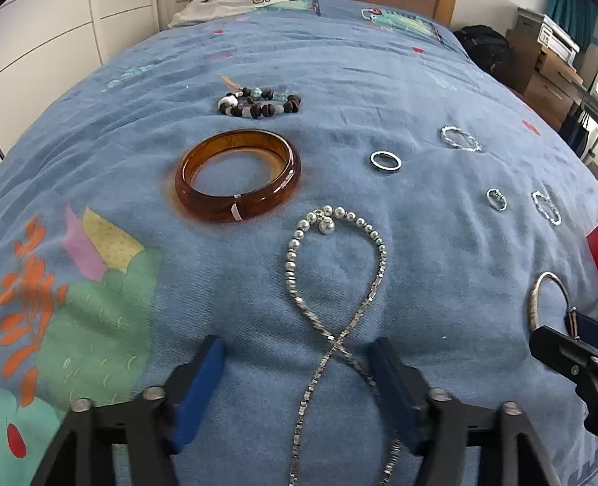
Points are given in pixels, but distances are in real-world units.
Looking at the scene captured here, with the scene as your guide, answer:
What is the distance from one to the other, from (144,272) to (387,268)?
0.388 feet

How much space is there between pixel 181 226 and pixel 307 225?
0.066 metres

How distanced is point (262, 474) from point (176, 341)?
0.065 metres

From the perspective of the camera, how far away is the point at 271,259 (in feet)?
0.400

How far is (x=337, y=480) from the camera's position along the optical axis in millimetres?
70

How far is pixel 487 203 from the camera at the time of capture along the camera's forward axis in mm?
153

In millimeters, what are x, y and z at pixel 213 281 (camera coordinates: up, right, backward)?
(-17, -38, -115)

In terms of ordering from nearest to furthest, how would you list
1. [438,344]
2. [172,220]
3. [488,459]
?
[488,459] < [438,344] < [172,220]

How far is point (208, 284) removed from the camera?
0.114 metres

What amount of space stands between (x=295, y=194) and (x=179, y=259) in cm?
7.0

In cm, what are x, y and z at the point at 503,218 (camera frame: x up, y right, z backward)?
(2.1, 14.2, -14.6)

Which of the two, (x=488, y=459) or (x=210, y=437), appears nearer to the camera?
(x=488, y=459)

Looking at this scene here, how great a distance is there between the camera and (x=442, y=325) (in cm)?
10.6

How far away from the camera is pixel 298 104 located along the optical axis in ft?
0.667

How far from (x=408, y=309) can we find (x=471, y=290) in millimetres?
41

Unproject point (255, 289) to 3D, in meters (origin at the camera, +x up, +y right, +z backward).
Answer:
(-0.020, -0.019, -0.113)

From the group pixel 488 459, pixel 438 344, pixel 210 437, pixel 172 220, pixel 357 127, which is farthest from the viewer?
pixel 357 127

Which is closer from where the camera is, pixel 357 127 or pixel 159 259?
pixel 159 259

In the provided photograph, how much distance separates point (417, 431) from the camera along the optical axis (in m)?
0.056

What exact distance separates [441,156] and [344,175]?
90mm

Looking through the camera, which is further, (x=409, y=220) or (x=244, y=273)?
(x=409, y=220)

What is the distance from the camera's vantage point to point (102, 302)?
0.343ft

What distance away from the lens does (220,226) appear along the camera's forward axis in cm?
13.1
